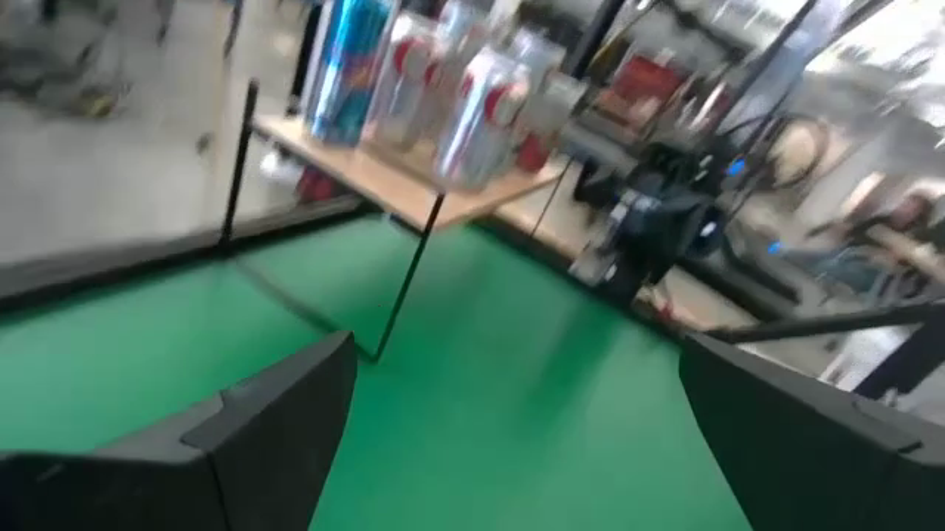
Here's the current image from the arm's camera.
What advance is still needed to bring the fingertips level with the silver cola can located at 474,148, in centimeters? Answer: 36.7
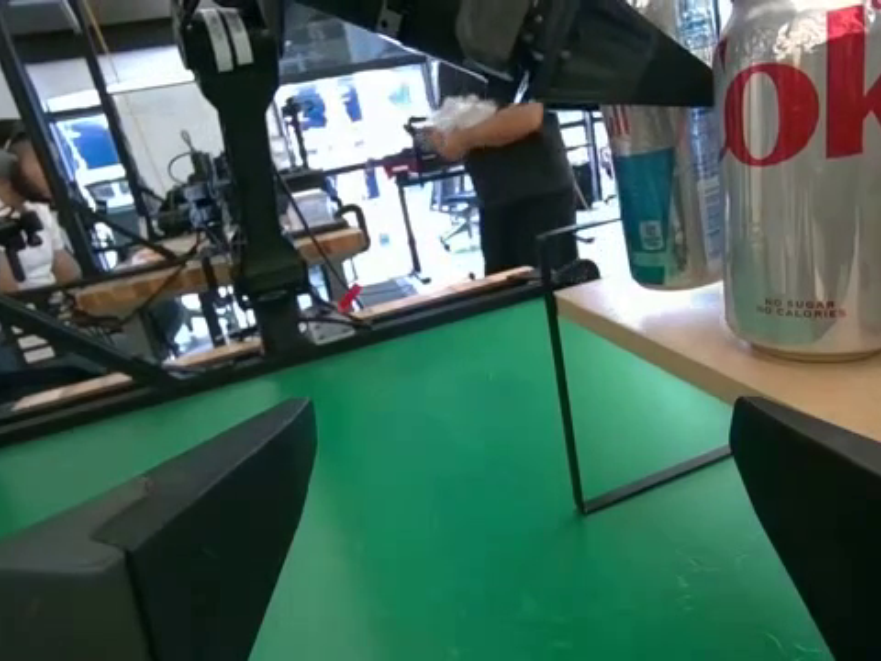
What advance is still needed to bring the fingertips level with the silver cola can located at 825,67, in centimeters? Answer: 8.6
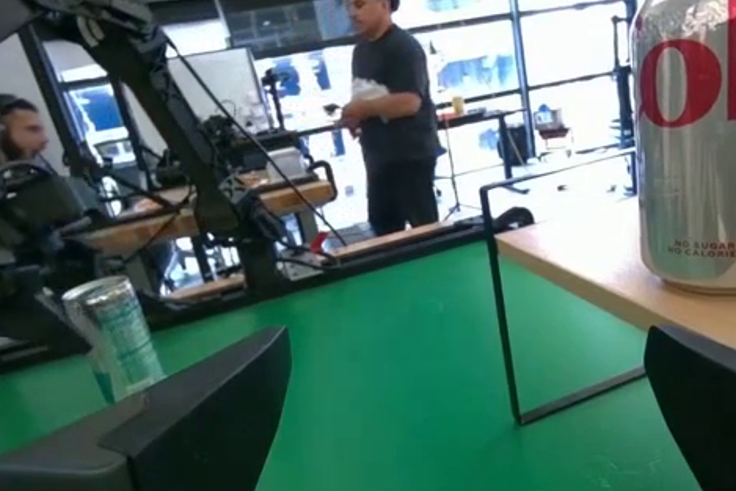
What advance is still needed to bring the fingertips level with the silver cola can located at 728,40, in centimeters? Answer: 8.6
